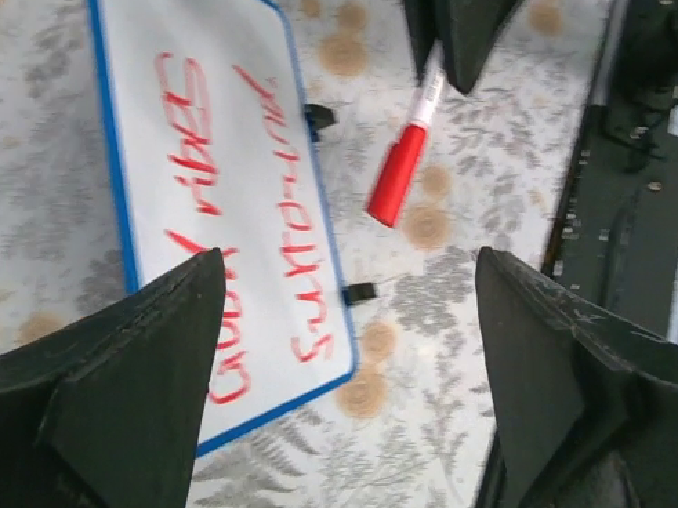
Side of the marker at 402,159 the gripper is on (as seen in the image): left
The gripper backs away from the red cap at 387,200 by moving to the left.
